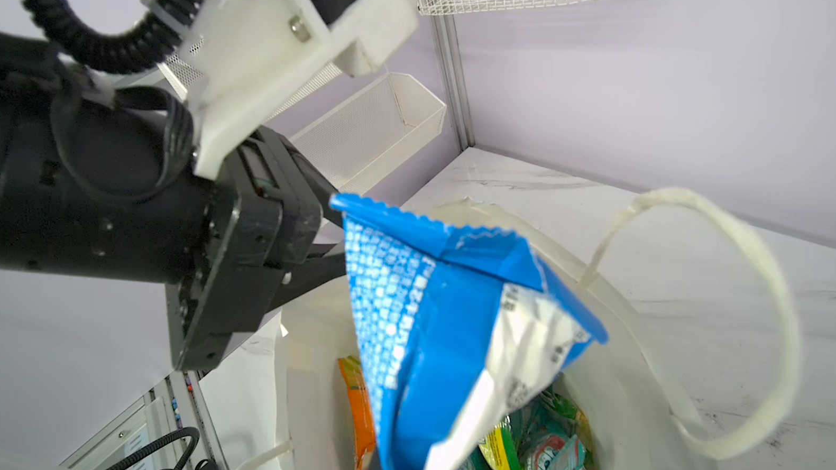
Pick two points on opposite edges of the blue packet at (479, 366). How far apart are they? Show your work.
Real size ≈ 4.5 cm
Opposite edges: (366, 387), (586, 348)
Size in pixels = √((586 − 366)² + (387 − 348)²) = 223 px
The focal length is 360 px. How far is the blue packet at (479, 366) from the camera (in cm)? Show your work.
Distance = focal length × real size ÷ size in pixels = 360 × 4.5 ÷ 223 = 7.3 cm
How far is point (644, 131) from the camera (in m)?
0.55
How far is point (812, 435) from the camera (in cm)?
32.6
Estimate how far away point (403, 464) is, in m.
0.07
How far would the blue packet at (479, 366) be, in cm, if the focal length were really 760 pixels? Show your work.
Distance = focal length × real size ÷ size in pixels = 760 × 4.5 ÷ 223 = 15.3 cm
